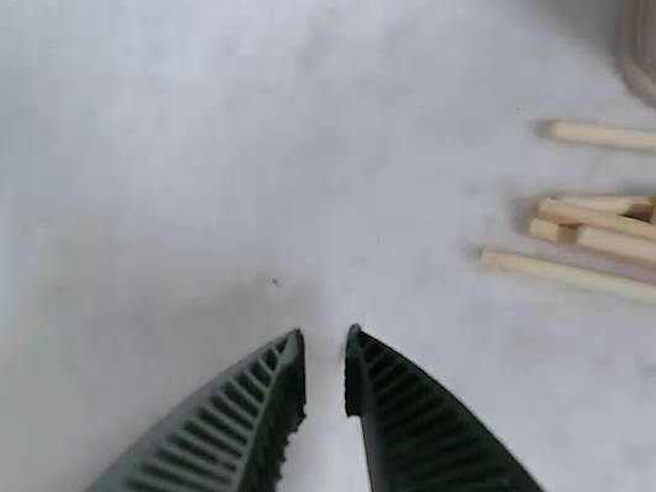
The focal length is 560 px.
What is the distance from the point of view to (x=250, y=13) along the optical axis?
0.166 meters

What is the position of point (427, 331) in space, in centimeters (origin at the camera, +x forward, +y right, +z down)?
(14.2, 2.5, 2.2)

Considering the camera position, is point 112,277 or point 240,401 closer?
point 240,401

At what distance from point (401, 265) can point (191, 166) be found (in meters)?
0.064

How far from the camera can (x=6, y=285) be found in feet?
0.494

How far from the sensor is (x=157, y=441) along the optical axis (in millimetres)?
92

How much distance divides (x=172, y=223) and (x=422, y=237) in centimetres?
6.7

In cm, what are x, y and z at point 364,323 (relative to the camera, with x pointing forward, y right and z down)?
(14.4, 0.9, 2.0)

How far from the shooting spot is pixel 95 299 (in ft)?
0.488

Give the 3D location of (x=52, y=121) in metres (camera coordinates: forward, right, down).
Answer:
(0.161, -0.078, -0.035)

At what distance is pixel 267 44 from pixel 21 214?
3.27 inches

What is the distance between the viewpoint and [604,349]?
13.9 cm

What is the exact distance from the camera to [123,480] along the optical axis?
0.085m

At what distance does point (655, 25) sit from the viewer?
0.154 metres

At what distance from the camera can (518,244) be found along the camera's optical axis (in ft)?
0.480

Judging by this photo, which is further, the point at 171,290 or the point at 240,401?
the point at 171,290

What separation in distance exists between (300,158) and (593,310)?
0.281 feet

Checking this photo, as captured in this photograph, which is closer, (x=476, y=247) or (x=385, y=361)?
(x=385, y=361)

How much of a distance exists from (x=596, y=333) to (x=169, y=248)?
0.112m

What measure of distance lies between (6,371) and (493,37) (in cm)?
15.9

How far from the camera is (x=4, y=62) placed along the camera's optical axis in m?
0.166
